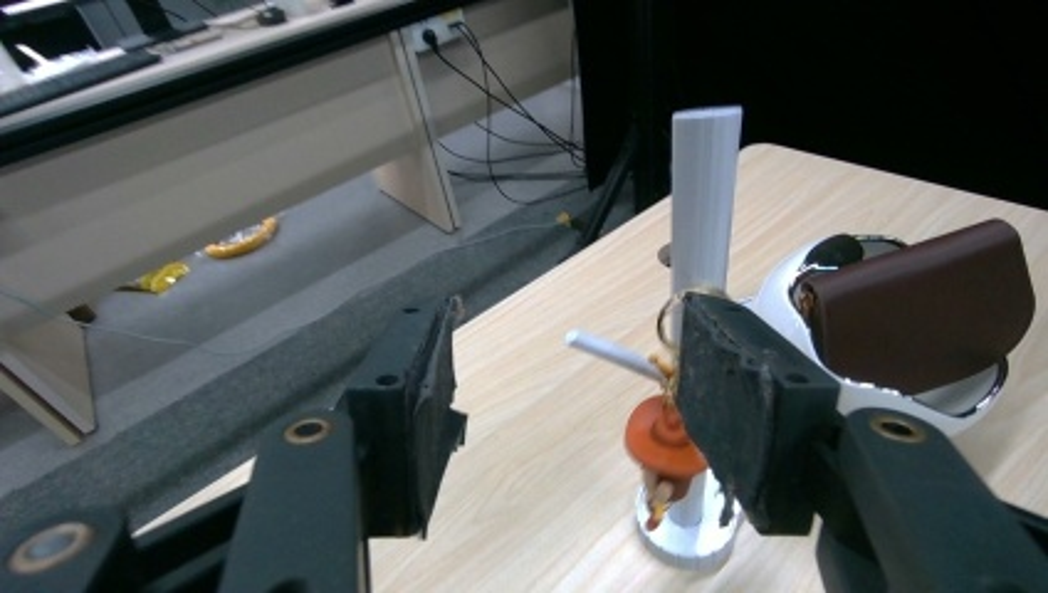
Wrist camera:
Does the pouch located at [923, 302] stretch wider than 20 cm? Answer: No
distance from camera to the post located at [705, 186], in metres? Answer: 0.167 m
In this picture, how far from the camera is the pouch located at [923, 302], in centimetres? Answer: 27.8 cm
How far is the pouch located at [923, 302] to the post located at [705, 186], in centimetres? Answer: 19.2 cm
